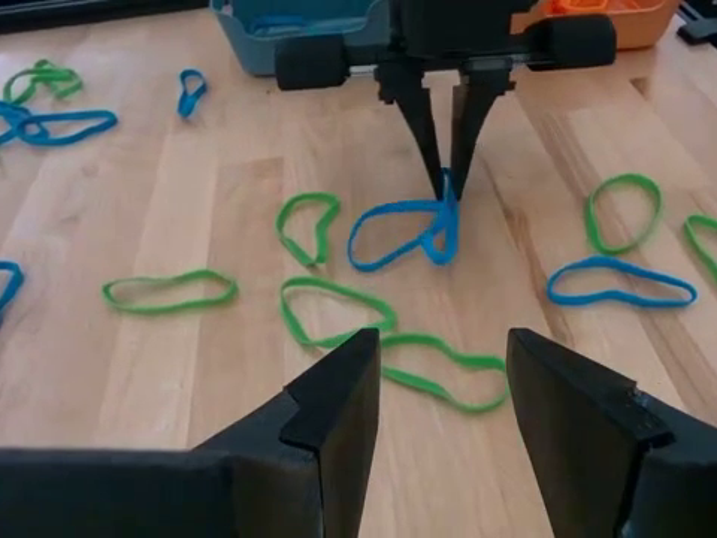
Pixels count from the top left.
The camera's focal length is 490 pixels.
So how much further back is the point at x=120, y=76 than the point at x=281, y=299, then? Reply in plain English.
Behind the point at x=281, y=299, at a greater camera distance, sits the point at x=120, y=76, by 19 centimeters.
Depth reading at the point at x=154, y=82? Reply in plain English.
The point at x=154, y=82 sits 45 centimeters from the camera.
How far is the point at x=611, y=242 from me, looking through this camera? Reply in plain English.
The distance between the camera and the point at x=611, y=242 comes out to 27 centimeters.
